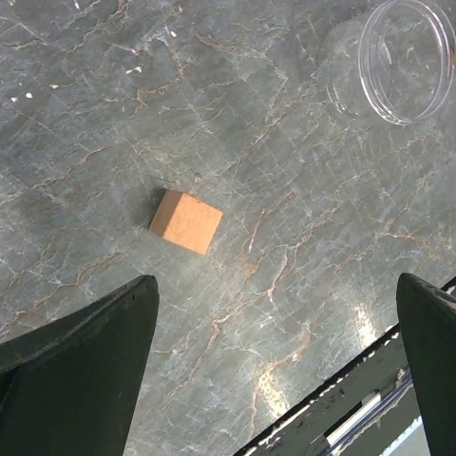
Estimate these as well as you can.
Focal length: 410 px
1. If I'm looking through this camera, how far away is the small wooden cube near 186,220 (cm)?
Around 24.3 centimetres
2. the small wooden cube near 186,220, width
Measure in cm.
Around 3.8 centimetres
